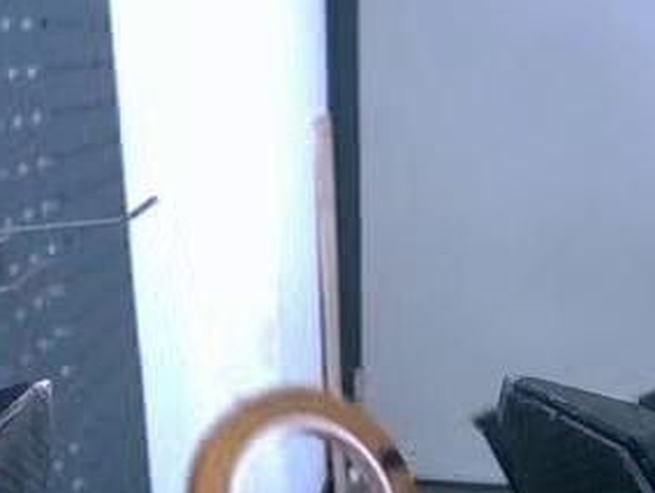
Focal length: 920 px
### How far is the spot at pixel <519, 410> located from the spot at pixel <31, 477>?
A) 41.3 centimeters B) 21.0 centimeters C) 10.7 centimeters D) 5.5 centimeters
D)

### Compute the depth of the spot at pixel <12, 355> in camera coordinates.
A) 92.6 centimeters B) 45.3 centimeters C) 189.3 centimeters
B)

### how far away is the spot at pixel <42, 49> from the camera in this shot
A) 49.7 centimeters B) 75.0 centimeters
A)

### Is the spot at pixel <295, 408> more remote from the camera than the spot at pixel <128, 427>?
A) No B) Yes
A)

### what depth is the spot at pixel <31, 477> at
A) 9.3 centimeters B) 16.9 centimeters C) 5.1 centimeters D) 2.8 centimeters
A)

